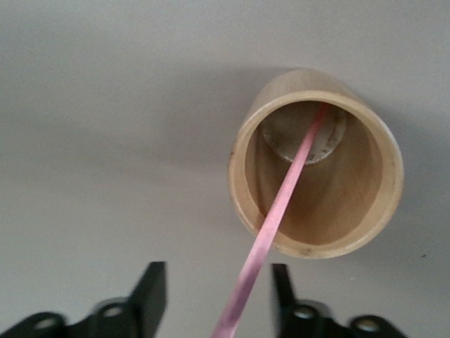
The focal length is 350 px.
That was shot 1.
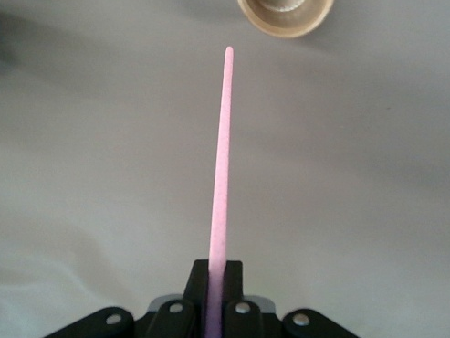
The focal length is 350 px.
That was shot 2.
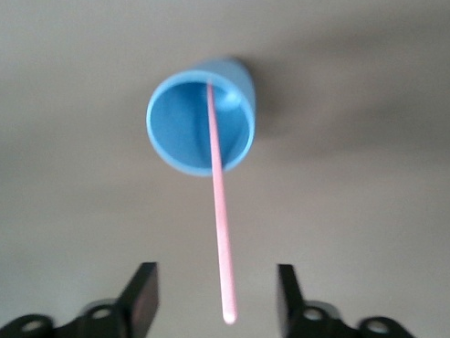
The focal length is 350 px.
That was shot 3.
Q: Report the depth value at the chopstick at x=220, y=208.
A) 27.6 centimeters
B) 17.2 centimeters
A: A
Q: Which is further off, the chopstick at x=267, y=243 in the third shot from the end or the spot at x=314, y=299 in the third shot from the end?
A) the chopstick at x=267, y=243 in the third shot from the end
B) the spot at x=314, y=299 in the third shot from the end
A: B
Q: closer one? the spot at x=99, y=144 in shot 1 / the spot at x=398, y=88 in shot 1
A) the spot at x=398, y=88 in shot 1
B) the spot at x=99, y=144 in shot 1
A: A
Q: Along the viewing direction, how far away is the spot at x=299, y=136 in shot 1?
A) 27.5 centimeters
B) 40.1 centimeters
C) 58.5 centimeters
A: A
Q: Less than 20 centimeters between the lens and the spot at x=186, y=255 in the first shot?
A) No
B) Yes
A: A
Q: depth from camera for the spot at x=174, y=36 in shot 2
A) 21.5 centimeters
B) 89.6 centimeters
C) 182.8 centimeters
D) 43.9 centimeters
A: D
